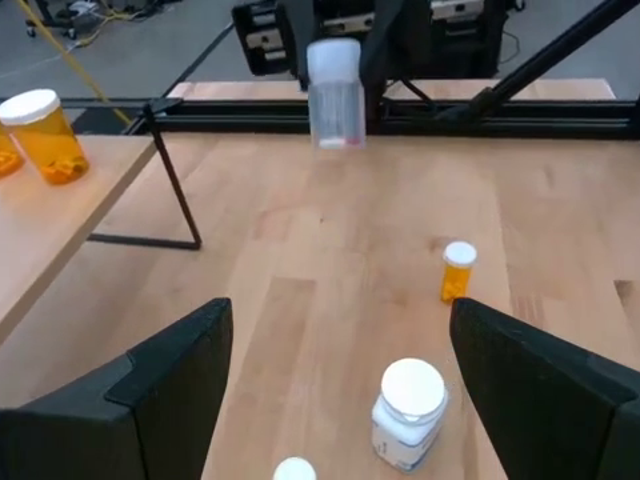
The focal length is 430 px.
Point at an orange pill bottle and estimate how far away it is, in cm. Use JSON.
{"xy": [28, 112], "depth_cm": 31.8}
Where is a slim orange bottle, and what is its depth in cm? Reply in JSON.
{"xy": [462, 254], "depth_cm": 36.9}
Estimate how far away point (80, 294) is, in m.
0.471
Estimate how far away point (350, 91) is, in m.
0.249
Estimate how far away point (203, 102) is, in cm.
72.5
